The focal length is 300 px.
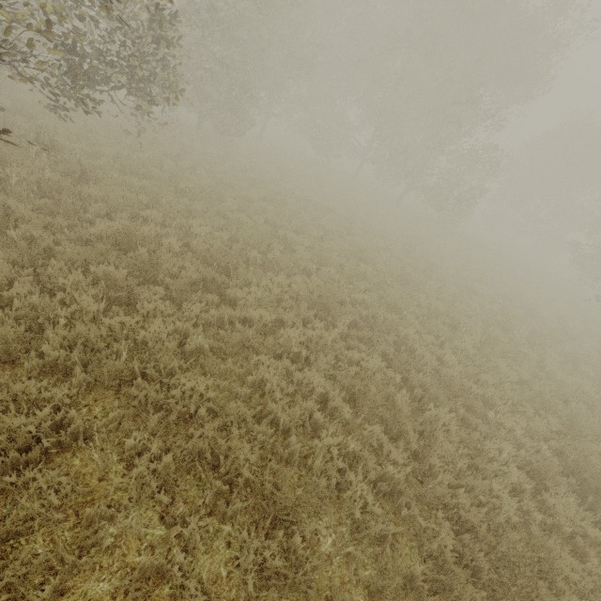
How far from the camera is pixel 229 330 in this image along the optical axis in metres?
6.00

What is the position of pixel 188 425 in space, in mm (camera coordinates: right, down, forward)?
(-1542, 1723, 4129)

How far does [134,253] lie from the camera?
7074 millimetres

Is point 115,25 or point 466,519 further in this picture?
point 115,25

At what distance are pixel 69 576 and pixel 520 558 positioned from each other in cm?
524

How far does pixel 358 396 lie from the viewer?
553cm

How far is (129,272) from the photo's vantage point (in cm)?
595

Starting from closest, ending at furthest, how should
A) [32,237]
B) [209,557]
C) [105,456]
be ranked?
[209,557] < [105,456] < [32,237]

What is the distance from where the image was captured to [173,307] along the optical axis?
538cm

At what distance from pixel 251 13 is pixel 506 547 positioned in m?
23.9

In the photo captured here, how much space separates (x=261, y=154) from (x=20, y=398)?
23.1 meters

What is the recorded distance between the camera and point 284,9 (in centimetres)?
1576

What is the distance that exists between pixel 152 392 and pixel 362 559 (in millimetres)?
3277

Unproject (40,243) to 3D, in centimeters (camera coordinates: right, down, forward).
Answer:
(-497, -109, 575)

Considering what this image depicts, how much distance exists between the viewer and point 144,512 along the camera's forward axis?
10.6ft

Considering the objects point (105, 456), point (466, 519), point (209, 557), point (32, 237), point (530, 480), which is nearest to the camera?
point (209, 557)

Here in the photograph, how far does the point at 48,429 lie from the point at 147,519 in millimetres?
1451

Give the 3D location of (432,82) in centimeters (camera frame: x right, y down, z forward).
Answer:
(808, -1337, 1841)

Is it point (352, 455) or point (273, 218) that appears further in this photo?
point (273, 218)

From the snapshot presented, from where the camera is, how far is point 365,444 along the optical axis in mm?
4895

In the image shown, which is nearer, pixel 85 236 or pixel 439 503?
pixel 439 503

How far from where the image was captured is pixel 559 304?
16172mm

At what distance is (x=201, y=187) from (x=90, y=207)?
4.83m
